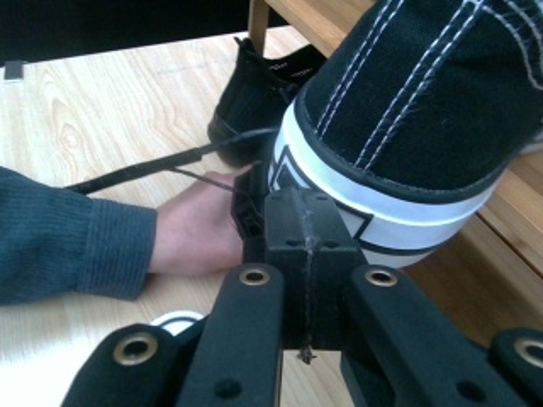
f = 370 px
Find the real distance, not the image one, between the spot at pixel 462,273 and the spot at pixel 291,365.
0.196 m
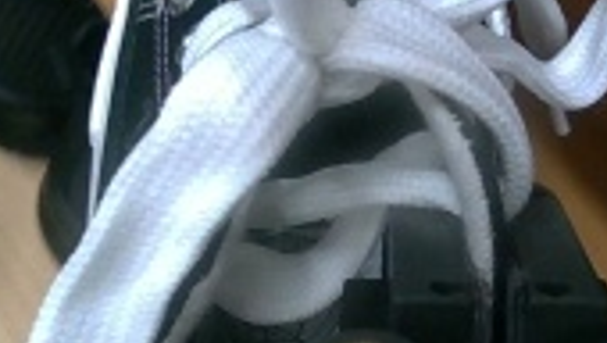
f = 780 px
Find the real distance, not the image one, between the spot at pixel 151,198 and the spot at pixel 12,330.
0.302 m
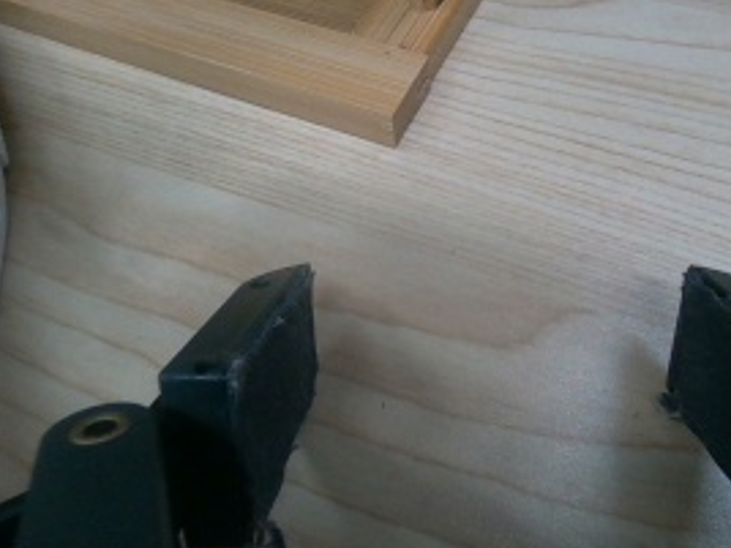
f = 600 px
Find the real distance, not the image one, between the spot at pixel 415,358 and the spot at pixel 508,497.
0.029 m
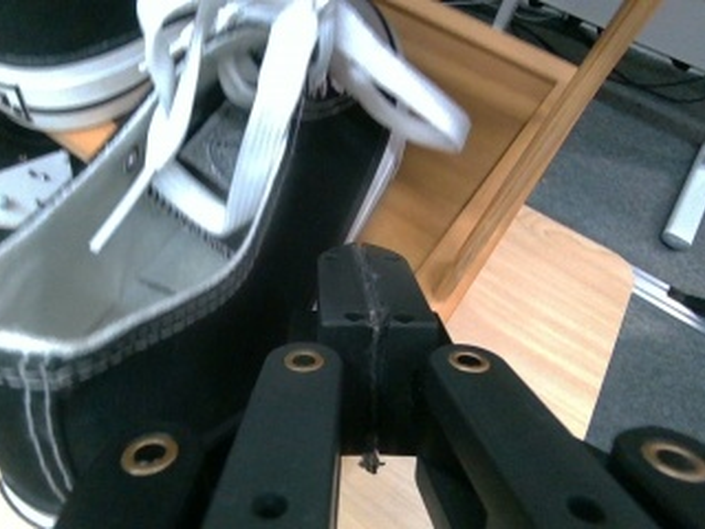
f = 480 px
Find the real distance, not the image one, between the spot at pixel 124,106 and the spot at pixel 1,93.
0.047 m
